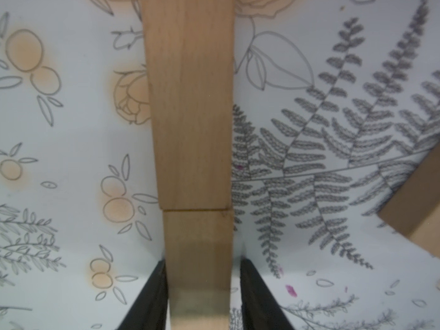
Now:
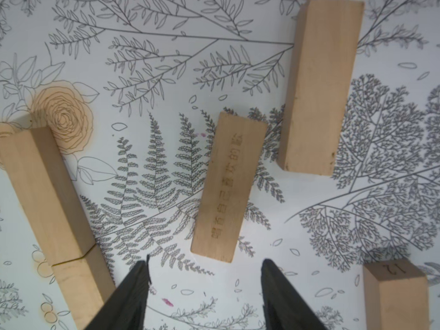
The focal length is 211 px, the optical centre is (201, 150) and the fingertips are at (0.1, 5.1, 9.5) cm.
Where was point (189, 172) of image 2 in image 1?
[426, 118]
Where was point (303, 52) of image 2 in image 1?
out of view
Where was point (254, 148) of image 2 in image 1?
out of view
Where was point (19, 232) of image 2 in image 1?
[90, 136]
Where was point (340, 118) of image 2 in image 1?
out of view
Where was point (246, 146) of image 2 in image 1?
out of view
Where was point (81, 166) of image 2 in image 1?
[257, 49]
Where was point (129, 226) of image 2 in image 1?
[290, 176]
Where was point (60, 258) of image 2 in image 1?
[186, 203]
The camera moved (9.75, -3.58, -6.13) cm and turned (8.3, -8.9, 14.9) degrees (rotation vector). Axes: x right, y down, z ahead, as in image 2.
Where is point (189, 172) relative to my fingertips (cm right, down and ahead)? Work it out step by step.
In image 1: (426, 118)
Lens distortion: small
With the camera's turn undone = (426, 118) rotated by (-8.3, 8.9, -14.9) degrees = (484, 75)
Shift in x = 484 - 189 = 295 px
Pixels from centre = 484 - 201 = 283 px
Depth = (focal length × move right - pixels from centre × move ahead) / shift = (211 × 9.75 - 283 × (-6.13)) / 295 = (2057.25 - (-1734.79)) / 295 = 3792.04 / 295 = 12.9 cm
Right of the camera = (x - centre x) × depth / focal length = (189 - 201) × 12.9 / 211 = -0.7 cm
Down from the camera = (y - centre y) × depth / focal length = (172 - 150) × 12.9 / 211 = 1.3 cm
Offset = (right, down, depth) - fingertips = (-0.7, 1.3, 12.9) - (0.1, 5.1, 9.5) = (-0.8, -3.8, 3.4) cm
Between the fingers? no
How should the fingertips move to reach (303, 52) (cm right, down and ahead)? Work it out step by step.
In image 1: out of view, so can't triangulate
Depth by eye ≈ 10.1 cm
Right of the camera ≈ 4.9 cm
Down from the camera ≈ -4.4 cm
Offset = (right, down, depth) - fingertips = (4.9, -4.4, 10.1) - (0.1, 5.1, 9.5) = (4.8, -9.5, 0.6) cm
Between the fingers? no
